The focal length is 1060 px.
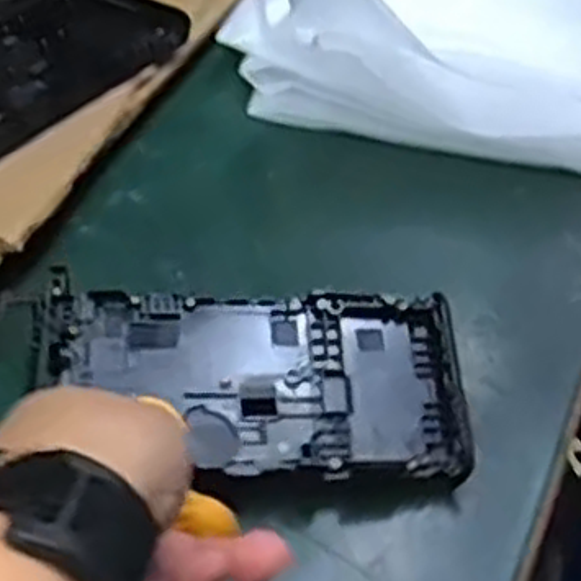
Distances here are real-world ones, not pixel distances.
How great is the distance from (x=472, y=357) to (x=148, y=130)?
0.633 feet

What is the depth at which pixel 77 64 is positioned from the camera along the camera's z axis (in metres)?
0.499

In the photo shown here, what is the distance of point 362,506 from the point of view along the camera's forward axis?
0.364m

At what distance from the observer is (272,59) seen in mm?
536

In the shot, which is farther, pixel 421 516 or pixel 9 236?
pixel 9 236

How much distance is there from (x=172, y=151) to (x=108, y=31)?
0.074 m

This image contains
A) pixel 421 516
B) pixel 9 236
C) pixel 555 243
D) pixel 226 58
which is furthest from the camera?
pixel 226 58

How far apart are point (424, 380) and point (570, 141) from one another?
0.182 meters

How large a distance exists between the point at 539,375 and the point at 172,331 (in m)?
0.142

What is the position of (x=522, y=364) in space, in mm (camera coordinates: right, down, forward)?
(91, 29, 417)

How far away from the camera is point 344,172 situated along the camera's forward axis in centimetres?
49.8

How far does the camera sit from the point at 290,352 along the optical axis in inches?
15.30

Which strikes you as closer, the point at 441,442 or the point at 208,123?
the point at 441,442

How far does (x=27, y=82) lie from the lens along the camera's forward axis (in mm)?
487

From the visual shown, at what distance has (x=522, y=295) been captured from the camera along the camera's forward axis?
1.454 ft

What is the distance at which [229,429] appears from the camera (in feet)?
1.206

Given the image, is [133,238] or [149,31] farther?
[149,31]

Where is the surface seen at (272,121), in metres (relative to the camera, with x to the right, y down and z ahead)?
(-0.009, -0.083, 0.523)

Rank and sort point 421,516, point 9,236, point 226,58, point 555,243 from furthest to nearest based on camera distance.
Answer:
1. point 226,58
2. point 555,243
3. point 9,236
4. point 421,516

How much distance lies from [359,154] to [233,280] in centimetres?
11.3

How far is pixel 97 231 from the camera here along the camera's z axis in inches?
17.83

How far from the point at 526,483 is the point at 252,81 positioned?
25.8 cm

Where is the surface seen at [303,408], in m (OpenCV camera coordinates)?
(0.005, 0.041, 0.375)
